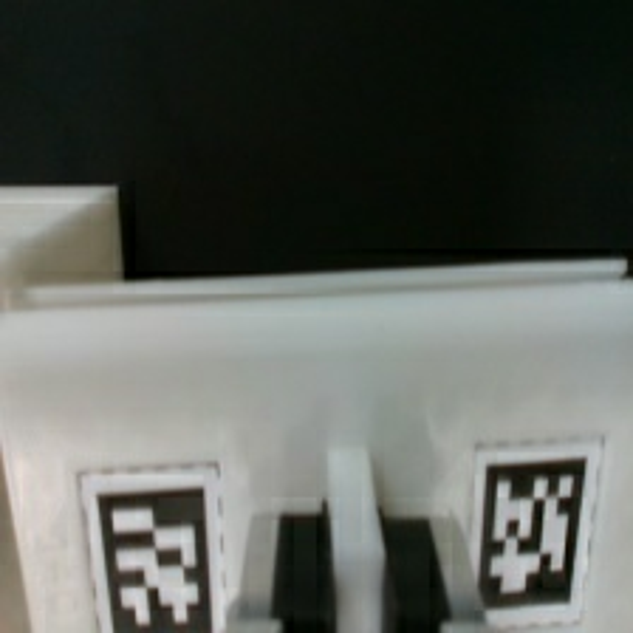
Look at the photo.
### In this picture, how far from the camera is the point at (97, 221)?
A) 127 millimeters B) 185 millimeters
A

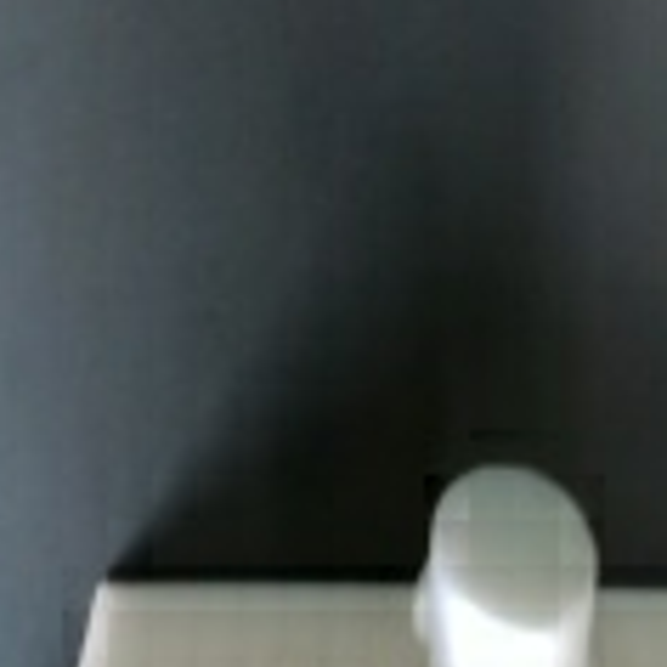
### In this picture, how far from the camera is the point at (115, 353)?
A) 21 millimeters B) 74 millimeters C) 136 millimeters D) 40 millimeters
C

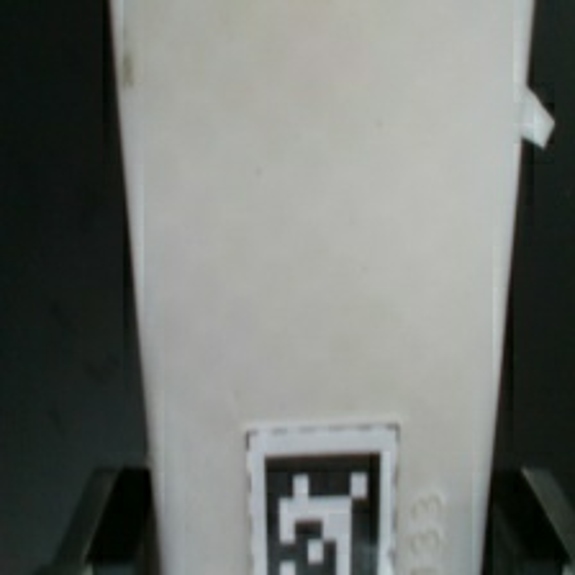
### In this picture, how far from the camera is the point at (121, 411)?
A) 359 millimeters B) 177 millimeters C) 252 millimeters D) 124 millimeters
C

